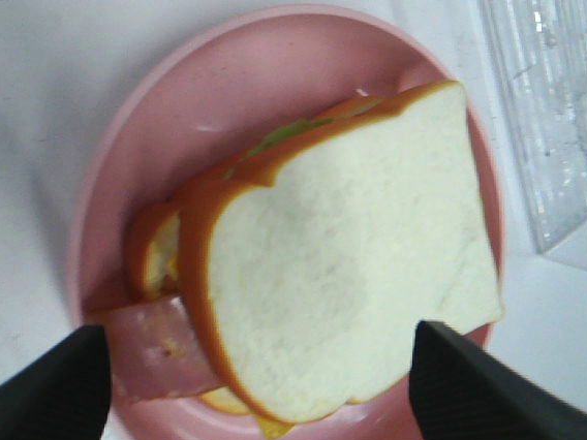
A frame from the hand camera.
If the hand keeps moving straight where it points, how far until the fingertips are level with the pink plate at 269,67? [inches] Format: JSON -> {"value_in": 4.5}
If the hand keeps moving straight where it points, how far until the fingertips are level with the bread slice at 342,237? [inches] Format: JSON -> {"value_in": 2.5}
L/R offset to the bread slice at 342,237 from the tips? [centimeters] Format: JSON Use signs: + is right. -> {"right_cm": 3.0}
